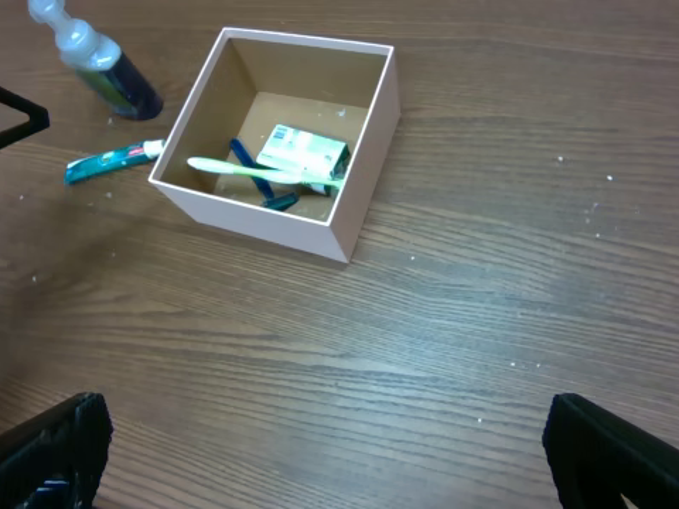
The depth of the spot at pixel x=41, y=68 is 66 cm.
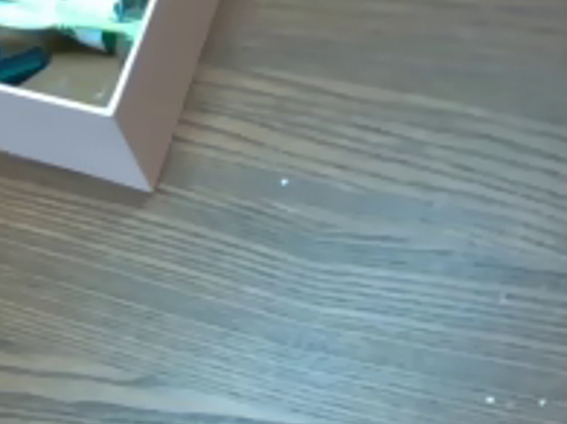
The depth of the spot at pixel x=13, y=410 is 44 cm.
